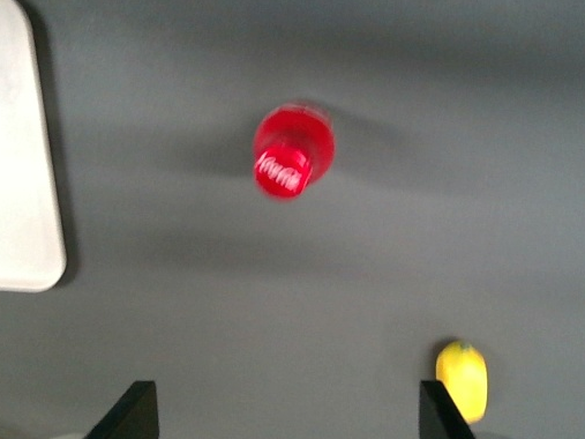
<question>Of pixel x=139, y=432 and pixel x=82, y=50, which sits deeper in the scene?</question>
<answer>Pixel x=82, y=50</answer>
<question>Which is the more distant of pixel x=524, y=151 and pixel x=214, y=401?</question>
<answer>Pixel x=214, y=401</answer>
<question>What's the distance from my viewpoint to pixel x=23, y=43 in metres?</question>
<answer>Roughly 0.377 m</answer>
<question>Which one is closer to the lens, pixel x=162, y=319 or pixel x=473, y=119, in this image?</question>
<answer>Pixel x=473, y=119</answer>
